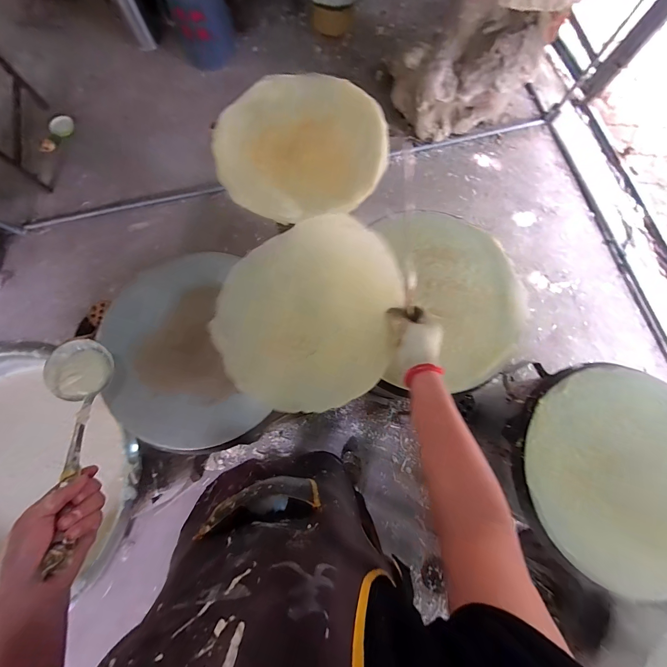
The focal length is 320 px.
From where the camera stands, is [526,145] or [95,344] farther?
[526,145]

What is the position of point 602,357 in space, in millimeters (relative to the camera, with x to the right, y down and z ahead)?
(1240, 109, 1485)

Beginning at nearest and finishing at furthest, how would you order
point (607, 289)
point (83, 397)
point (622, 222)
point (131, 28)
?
point (83, 397) → point (607, 289) → point (622, 222) → point (131, 28)

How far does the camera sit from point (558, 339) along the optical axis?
150.7 cm

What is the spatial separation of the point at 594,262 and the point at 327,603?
1.926 metres

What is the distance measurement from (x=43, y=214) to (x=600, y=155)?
308.1cm

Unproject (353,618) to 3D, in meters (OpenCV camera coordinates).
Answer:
(0.015, 0.218, 0.247)

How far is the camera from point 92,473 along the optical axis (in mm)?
376

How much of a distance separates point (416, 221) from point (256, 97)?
0.463 meters

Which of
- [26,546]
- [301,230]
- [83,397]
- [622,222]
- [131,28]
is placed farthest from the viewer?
[131,28]

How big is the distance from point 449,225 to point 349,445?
3.285 feet

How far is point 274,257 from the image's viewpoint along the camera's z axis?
65.6cm

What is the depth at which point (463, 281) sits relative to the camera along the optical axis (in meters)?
0.663

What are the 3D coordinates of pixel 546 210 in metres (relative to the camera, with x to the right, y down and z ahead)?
(1.105, -0.636, 1.670)

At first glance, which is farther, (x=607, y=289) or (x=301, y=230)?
(x=607, y=289)

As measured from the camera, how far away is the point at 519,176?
67.92 inches

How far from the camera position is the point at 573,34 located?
5.957ft

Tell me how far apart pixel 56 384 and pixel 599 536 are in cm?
94.9

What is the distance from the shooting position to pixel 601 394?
632 mm

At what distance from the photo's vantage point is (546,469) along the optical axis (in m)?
0.593

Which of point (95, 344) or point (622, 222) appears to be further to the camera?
point (622, 222)

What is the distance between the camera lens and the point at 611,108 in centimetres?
186.3

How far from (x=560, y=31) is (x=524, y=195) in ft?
3.478
